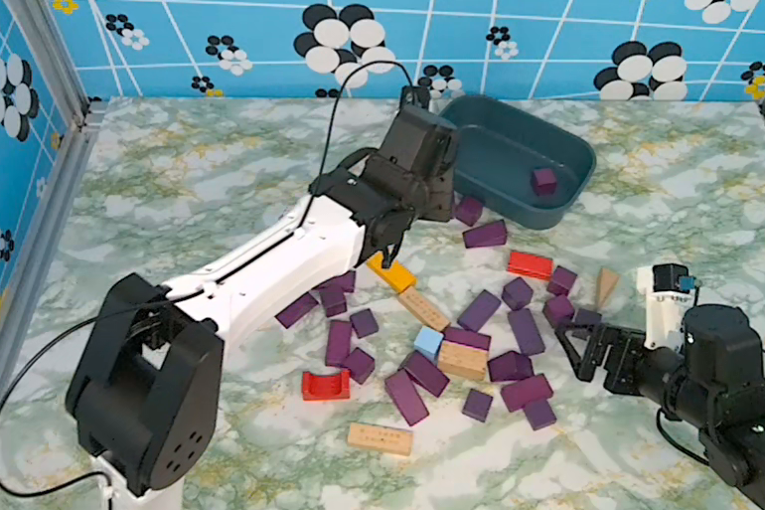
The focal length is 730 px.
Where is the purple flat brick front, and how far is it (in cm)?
(516, 394), 91.7 cm
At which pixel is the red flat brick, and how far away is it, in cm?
(537, 266), 101.4 cm
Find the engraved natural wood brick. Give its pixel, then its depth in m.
(419, 307), 0.980 m
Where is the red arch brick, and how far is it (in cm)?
(314, 388), 89.8 cm
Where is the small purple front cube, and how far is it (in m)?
(476, 407), 0.899 m
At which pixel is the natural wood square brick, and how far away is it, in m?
(455, 360), 0.918 m
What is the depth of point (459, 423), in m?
0.898
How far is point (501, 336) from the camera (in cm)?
96.6
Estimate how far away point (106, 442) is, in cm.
51.8
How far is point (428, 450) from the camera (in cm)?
87.5
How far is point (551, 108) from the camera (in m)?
1.231
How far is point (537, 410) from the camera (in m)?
0.896
